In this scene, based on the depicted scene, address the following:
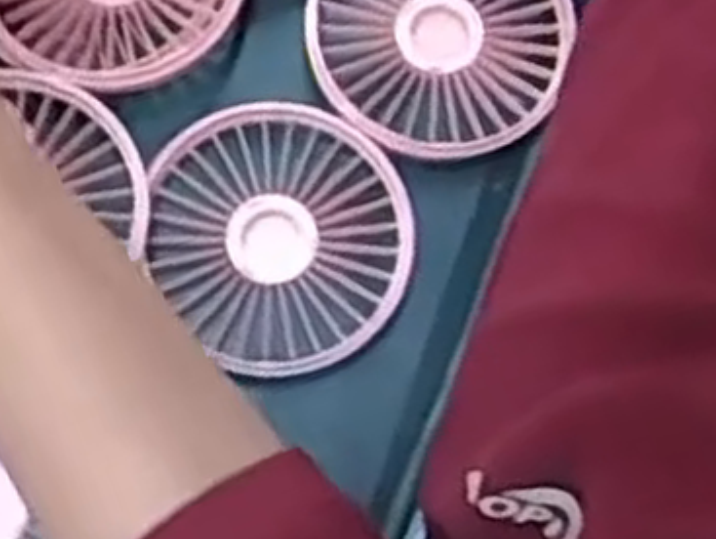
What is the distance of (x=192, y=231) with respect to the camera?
0.475 m

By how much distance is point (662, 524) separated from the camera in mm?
233

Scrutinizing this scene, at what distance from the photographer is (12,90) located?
0.466 m

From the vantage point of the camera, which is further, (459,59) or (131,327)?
(459,59)

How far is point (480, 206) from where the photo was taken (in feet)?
1.614

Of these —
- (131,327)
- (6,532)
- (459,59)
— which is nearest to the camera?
(131,327)

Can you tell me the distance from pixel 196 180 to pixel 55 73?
5.7 cm

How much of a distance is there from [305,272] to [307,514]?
111 mm

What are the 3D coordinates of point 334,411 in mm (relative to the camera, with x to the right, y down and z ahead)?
(-8, 45, 465)

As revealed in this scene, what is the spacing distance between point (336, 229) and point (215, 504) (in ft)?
0.426

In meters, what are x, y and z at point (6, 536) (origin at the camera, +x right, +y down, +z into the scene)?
(-0.106, 0.080, 0.439)

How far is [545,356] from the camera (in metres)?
0.310

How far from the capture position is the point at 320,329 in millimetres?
467

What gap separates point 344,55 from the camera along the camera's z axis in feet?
1.612

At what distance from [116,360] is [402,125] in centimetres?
15.0

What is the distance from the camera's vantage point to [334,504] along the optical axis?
0.384m

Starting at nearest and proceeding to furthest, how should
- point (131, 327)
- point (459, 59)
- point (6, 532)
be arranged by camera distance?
1. point (131, 327)
2. point (6, 532)
3. point (459, 59)

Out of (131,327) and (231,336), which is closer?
(131,327)

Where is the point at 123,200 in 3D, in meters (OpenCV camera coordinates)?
(-0.075, -0.022, 0.465)

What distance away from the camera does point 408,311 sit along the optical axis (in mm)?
477

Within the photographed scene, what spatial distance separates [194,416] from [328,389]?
90 millimetres

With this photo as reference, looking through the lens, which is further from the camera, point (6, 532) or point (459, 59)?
point (459, 59)
